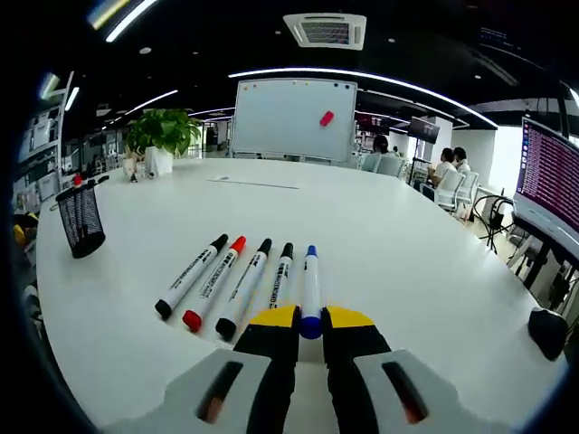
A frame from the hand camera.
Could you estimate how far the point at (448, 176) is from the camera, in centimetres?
Around 206.1cm
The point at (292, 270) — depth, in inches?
Around 7.6in
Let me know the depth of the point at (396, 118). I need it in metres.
Around 5.022m
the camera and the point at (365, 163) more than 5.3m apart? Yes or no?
No
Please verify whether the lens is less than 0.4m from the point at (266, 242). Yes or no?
Yes
